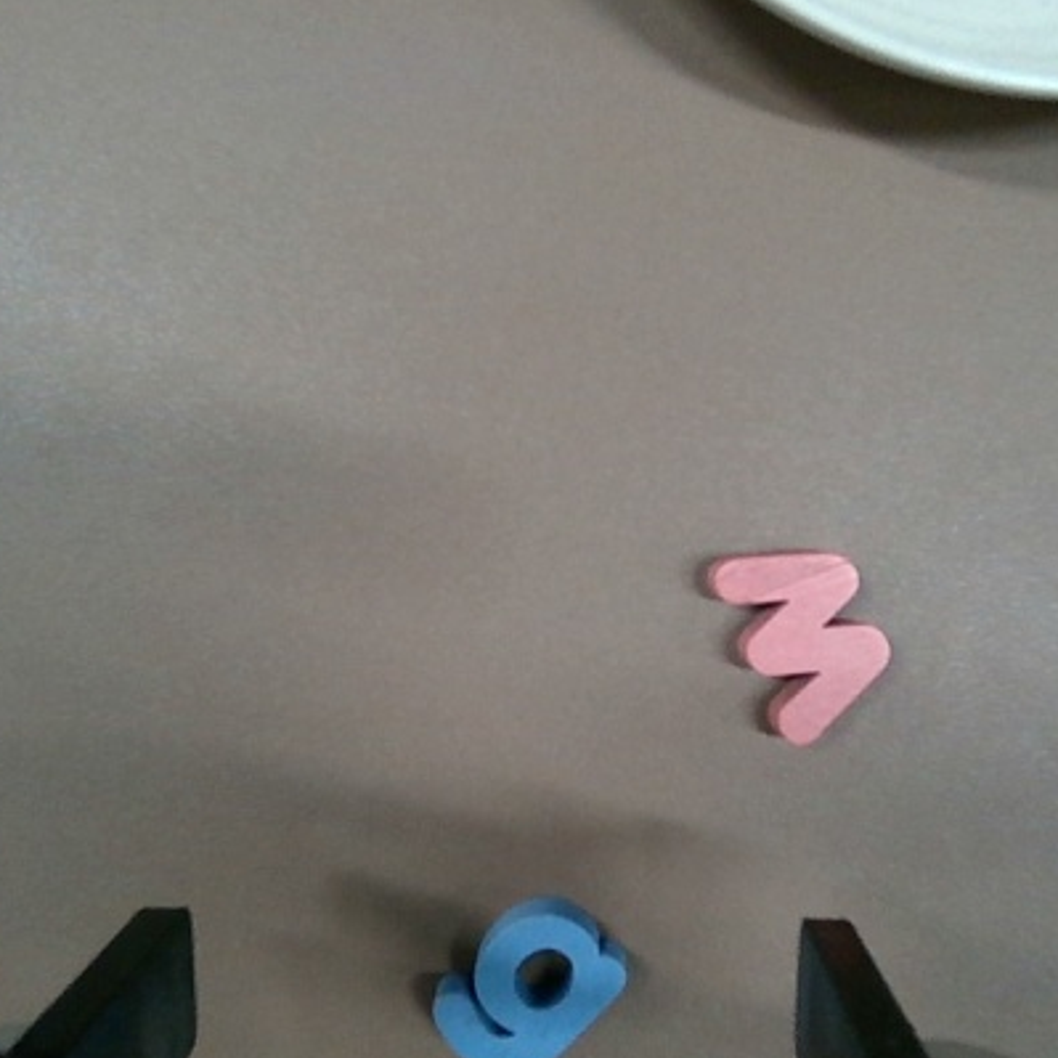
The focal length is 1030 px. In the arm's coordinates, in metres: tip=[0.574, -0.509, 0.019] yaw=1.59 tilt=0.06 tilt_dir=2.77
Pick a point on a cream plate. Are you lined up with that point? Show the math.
Cream plate: at (1016, 11)
Going straight down, the gripper lands at: (502, 922)
Offset right in the picture: about 0.093 m
Offset up in the picture: about 0.158 m
Picture right, in the arm's axes = (cos(yaw), sin(yaw)) = (cos(1.59), sin(1.59)) = (-0.019, 1.000)
Picture up, in the arm's axes = (-sin(yaw), cos(yaw)) = (-1.000, -0.019)
Move = offset right * picture right + offset up * picture up = 0.093 * (-0.019, 1.000) + 0.158 * (-1.000, -0.019) = (-0.160, 0.090) m
Goal = tip + move = (0.574, -0.509) + (-0.160, 0.090) = (0.414, -0.419) m
Length of the move = sqrt((-0.160)^2 + 0.090^2) = 0.184 m
Lined up (within 0.02 m)? 0.184 >= 0.02, so no
